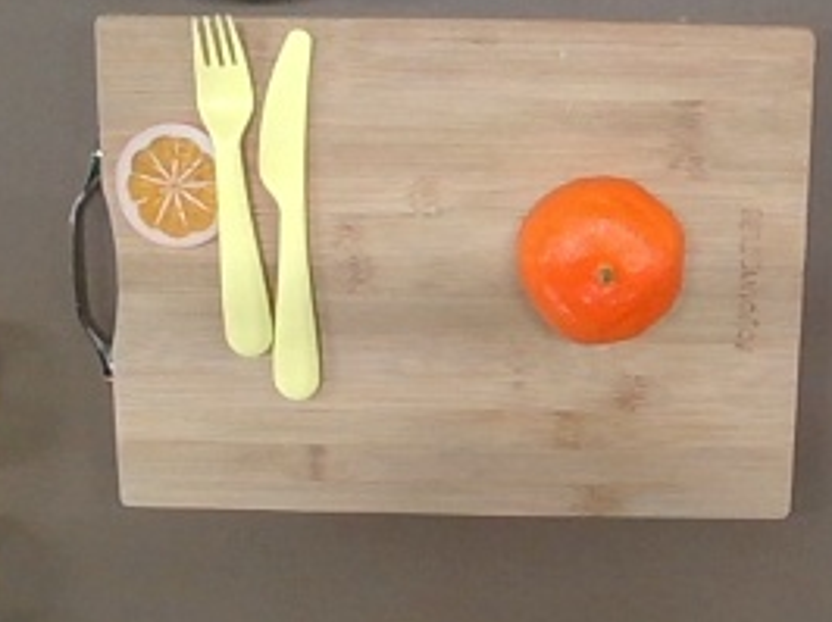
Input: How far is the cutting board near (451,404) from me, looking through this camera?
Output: about 58.4 centimetres
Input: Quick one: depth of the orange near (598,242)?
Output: about 51.2 centimetres
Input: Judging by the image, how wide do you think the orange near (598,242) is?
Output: about 7.1 centimetres
